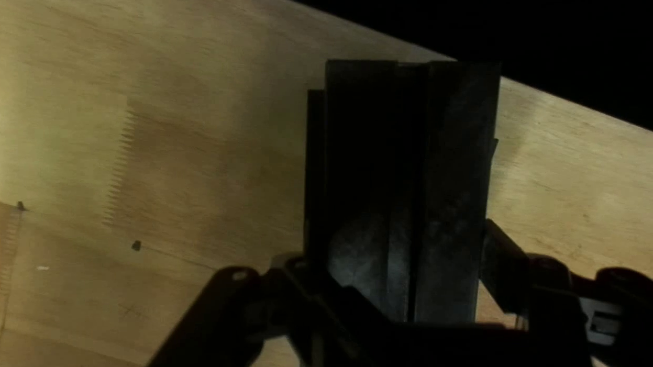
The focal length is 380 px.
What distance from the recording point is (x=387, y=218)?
0.147 meters

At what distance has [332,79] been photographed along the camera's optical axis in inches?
5.29

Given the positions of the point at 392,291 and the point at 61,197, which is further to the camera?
the point at 61,197

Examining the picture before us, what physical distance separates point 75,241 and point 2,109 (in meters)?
0.077

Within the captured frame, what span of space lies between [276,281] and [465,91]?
9.2 centimetres

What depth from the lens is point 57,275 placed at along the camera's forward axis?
220 millimetres

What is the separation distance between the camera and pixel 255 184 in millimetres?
208

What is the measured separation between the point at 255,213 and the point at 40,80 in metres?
0.128

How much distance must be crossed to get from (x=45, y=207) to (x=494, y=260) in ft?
0.746

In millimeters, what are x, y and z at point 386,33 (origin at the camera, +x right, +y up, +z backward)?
(30, 75, -192)

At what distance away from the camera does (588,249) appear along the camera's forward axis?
21.5 centimetres

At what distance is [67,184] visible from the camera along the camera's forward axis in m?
0.209

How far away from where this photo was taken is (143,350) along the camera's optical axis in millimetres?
231

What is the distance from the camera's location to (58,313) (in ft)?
0.740

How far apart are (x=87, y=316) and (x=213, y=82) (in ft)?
0.511

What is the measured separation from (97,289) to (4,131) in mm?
98

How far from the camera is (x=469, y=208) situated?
0.481 ft

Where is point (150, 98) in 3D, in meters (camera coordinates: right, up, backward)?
(-0.090, 0.044, -0.199)

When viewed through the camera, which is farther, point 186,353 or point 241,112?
point 241,112

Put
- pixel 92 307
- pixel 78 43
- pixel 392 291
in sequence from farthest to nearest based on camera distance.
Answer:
pixel 92 307
pixel 78 43
pixel 392 291

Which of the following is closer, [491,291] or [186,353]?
[186,353]

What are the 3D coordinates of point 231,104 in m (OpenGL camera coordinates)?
(-0.049, 0.041, -0.199)

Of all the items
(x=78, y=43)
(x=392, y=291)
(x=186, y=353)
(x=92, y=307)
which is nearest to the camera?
(x=186, y=353)
